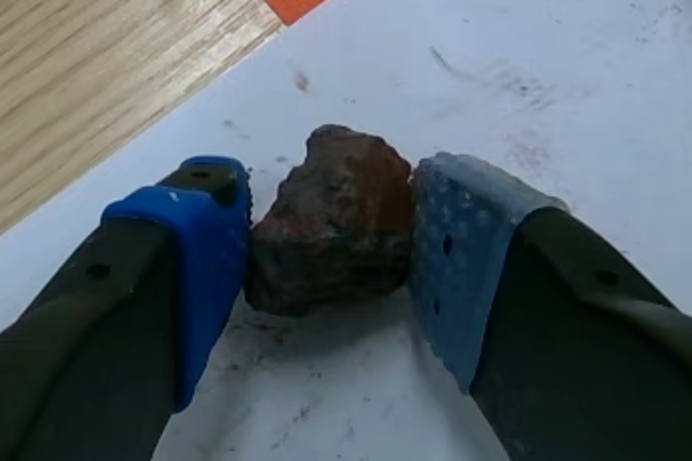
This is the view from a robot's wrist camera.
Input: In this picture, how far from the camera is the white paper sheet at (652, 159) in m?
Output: About 0.124 metres from the camera.
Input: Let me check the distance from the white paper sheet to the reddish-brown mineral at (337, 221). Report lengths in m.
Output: Straight line: 0.051 metres.
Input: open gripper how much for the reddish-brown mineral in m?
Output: 0.025 metres
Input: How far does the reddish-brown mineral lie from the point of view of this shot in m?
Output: Its depth is about 0.122 metres.
